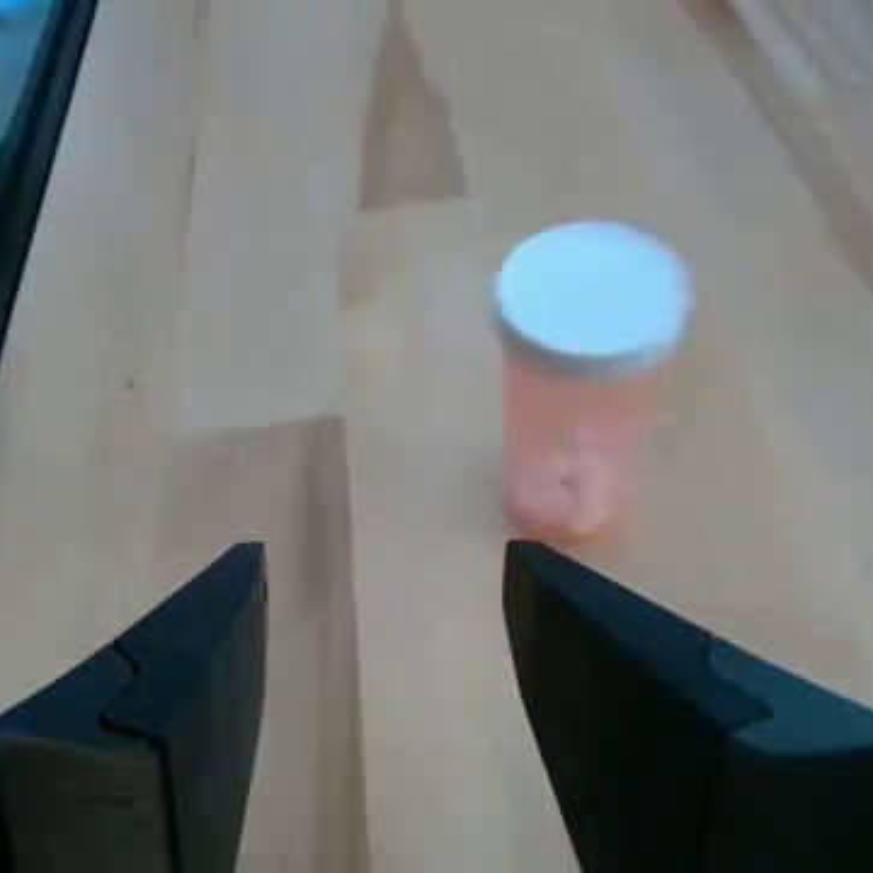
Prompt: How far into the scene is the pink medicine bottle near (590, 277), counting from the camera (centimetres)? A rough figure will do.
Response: 11 cm

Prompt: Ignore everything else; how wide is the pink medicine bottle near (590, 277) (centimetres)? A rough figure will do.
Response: 2 cm

